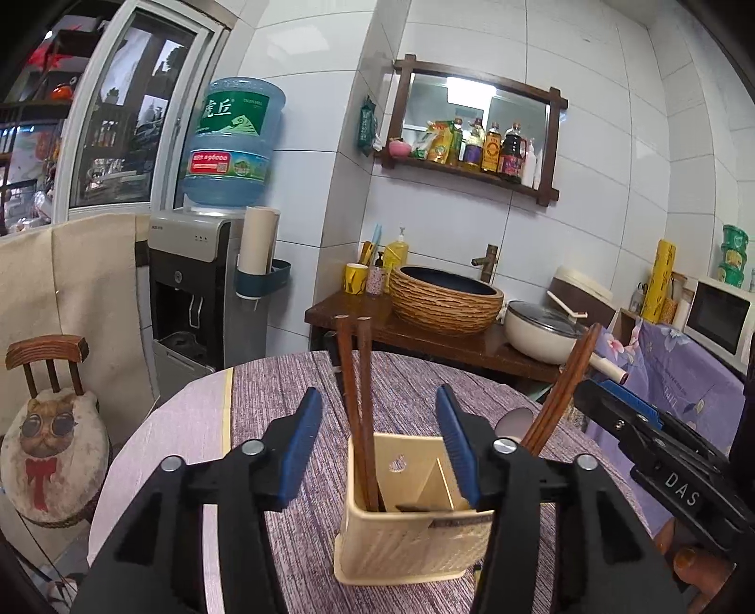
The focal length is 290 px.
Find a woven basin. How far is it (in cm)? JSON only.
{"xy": [433, 299], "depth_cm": 78.7}
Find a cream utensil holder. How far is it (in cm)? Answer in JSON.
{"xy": [391, 546], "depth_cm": 14.7}
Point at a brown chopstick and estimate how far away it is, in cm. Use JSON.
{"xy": [342, 320], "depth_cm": 15.5}
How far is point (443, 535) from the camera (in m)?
0.145
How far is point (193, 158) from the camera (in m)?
0.579
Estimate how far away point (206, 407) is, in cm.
35.6
